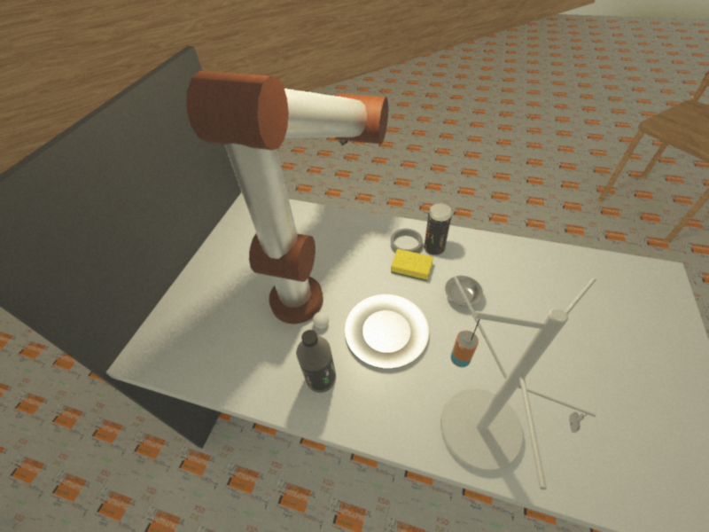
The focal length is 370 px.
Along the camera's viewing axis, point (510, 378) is 547 millimetres out.
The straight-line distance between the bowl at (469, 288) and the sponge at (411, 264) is 161 millimetres.
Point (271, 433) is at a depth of 1371 millimetres.
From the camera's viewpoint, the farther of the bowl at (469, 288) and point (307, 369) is the bowl at (469, 288).
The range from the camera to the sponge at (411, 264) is 991 millimetres.
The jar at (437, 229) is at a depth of 965 millimetres.
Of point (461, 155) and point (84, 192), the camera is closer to point (84, 192).
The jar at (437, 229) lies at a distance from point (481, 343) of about 306 millimetres.
